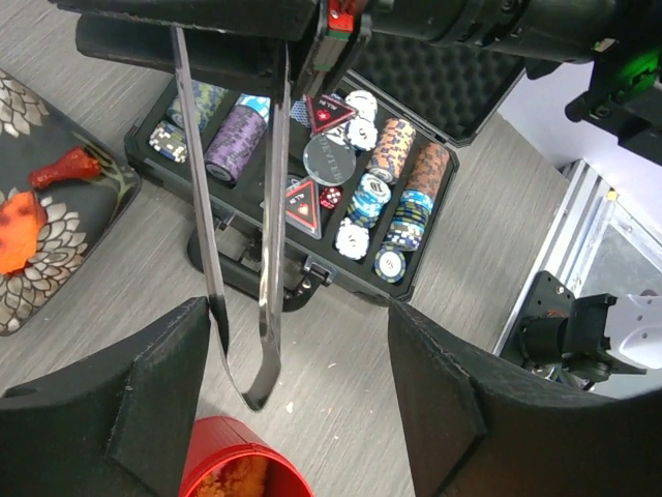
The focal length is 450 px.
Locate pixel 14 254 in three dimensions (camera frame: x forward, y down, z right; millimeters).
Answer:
(373, 5, -278)

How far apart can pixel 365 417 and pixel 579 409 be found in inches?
19.32

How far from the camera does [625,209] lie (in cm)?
74.9

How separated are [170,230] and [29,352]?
170mm

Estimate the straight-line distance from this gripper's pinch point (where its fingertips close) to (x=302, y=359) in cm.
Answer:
35.5

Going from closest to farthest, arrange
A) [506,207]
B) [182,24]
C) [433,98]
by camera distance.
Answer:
[182,24] → [433,98] → [506,207]

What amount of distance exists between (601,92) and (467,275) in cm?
43.1

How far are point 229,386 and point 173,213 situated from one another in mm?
188

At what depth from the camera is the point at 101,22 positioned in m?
0.149

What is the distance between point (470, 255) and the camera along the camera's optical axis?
60.9 cm

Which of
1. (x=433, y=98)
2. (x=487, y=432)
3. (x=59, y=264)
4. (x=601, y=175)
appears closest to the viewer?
(x=487, y=432)

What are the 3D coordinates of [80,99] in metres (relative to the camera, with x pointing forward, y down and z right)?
(0.442, -0.152, -0.258)

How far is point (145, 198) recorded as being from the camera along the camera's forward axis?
45.1cm

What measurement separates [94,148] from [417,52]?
1.227 ft

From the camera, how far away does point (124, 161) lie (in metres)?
0.424

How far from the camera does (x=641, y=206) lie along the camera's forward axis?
74.8 centimetres

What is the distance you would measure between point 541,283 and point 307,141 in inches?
15.30

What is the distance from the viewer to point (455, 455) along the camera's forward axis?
8.4 centimetres

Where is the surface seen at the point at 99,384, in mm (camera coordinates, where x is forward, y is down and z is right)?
(73, 23, -39)

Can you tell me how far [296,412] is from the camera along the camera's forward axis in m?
0.475

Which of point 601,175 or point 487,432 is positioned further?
point 601,175

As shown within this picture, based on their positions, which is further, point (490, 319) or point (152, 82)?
point (490, 319)

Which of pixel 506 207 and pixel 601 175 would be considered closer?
pixel 506 207

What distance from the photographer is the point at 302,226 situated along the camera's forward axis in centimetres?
46.4

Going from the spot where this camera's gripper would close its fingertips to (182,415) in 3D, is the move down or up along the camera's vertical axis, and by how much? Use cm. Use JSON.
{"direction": "down", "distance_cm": 2.6}

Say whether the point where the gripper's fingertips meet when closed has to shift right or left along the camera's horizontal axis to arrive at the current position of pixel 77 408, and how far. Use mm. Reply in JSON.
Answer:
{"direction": "left", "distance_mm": 25}

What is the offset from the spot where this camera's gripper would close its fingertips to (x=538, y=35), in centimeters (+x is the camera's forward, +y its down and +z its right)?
(2.8, -10.1, 9.1)
